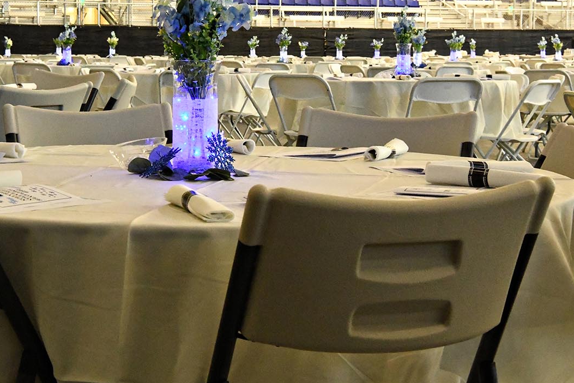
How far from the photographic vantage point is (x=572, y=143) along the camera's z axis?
2.45 m

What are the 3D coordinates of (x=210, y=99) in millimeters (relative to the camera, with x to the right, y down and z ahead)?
(-164, -199, 2164)

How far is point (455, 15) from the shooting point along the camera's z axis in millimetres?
19484

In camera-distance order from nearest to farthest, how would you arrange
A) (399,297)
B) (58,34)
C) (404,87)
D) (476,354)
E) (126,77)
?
(399,297)
(476,354)
(404,87)
(126,77)
(58,34)

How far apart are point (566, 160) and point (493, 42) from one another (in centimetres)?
1630

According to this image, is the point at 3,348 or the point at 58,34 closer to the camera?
the point at 3,348

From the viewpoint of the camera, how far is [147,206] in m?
1.73

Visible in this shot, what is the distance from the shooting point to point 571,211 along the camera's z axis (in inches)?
71.6

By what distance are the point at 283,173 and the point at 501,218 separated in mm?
879

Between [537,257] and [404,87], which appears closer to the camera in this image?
[537,257]

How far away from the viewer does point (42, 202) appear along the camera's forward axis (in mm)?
1735

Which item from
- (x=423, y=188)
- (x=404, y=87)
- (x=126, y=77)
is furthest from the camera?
(x=126, y=77)

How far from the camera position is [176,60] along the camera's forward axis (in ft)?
6.95

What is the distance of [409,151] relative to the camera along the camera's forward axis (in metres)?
2.93

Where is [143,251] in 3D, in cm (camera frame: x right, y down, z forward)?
(-22, 9, 154)

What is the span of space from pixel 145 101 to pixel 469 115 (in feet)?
16.0

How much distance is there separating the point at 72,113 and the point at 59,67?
5547 millimetres

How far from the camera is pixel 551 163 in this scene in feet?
8.28

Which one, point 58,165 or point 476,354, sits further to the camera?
point 58,165

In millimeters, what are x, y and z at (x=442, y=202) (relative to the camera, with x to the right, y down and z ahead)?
(203, 13, 1339)

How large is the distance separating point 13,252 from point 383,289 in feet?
1.96

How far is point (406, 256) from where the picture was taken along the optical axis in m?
1.38

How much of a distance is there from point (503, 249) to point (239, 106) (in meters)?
6.32
